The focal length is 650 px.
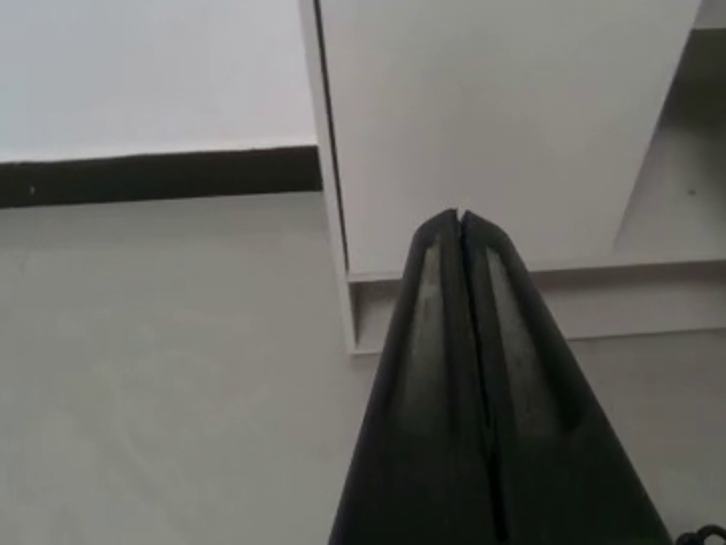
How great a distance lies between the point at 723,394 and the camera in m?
0.632

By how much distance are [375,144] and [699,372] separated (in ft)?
1.440

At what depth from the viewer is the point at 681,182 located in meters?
0.611

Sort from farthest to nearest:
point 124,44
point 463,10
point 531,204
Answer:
point 124,44
point 531,204
point 463,10

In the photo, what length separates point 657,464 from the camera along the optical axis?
0.596 meters

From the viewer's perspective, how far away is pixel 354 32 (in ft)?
1.226

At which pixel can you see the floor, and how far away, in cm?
[30,414], 64.4 cm

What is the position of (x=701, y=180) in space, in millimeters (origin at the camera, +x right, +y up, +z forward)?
(331, 90, 611)

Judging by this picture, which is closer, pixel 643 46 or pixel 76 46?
pixel 643 46

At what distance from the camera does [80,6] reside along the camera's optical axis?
0.613 m

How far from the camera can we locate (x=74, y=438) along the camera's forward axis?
62.8 cm

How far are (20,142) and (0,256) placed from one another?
0.425 feet

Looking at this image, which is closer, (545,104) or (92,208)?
(545,104)

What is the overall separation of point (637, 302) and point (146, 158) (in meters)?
0.554

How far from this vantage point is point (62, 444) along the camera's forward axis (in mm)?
625

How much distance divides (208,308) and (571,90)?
1.443ft

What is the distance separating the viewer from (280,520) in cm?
57.5

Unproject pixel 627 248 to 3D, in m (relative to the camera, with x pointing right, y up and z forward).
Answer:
(0.237, 0.022, 0.567)
